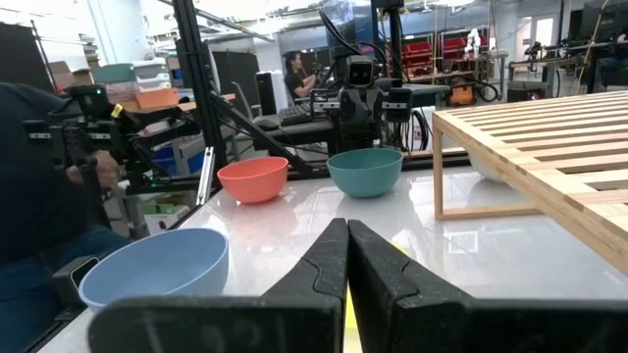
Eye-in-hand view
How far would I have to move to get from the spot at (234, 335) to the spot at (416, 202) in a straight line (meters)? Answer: 0.584 meters
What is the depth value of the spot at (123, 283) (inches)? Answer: 14.6 inches
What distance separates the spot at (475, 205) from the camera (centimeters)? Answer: 54.8 centimeters
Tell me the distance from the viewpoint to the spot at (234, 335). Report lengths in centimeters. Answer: 3.5 centimeters
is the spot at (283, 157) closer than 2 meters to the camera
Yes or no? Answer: yes
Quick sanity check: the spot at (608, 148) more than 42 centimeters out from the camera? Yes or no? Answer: no
